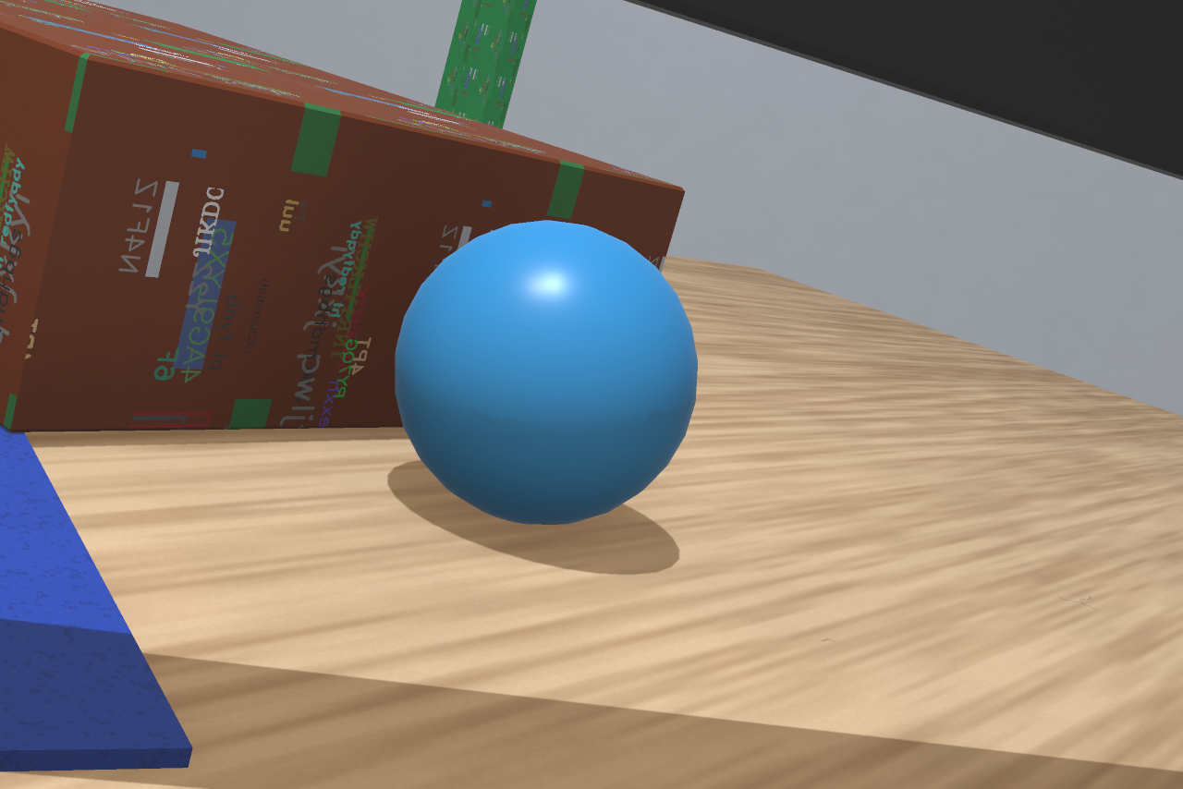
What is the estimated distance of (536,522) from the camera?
0.26 metres

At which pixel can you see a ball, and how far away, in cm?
(545, 372), 24.1 cm

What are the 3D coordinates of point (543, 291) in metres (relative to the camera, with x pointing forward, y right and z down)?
(0.245, -0.008, -0.018)

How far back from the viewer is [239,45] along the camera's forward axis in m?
0.44

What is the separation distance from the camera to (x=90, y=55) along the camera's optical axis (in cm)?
22.1

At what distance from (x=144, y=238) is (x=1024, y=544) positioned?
242 mm

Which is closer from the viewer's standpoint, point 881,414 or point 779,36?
point 779,36

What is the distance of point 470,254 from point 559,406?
0.03m

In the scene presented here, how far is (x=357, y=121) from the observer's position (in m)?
0.27

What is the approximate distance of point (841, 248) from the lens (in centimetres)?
320.6

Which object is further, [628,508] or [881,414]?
[881,414]

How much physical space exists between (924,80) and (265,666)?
0.351 ft

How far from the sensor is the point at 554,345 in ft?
0.79

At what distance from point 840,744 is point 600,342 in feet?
0.25

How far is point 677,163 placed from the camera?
3200 mm

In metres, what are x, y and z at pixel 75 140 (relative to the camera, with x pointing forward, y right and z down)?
(0.223, -0.080, -0.039)

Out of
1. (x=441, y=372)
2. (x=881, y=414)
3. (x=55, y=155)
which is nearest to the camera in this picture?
(x=55, y=155)

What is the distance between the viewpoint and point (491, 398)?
243 mm
